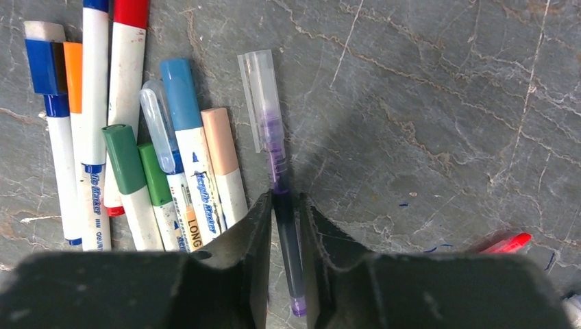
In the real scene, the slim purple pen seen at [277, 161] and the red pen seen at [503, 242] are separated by 12.4cm, point to point.
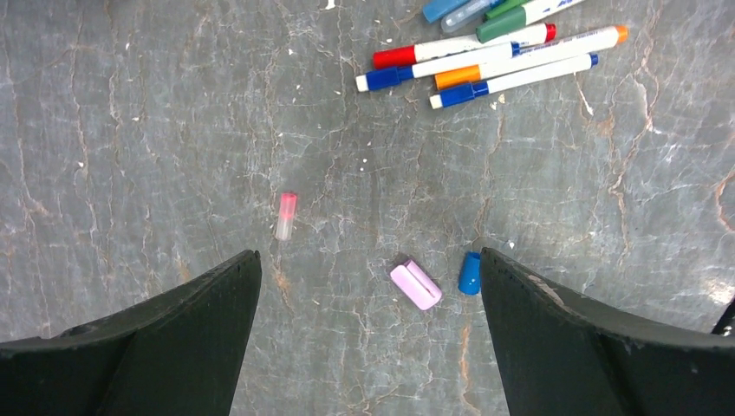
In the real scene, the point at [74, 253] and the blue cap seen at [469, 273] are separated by 38.8cm, point to point.
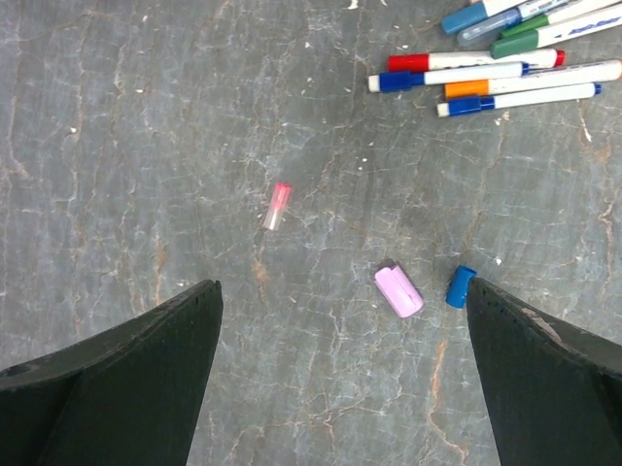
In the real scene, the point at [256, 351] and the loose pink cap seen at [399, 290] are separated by 15.1cm, point to point.
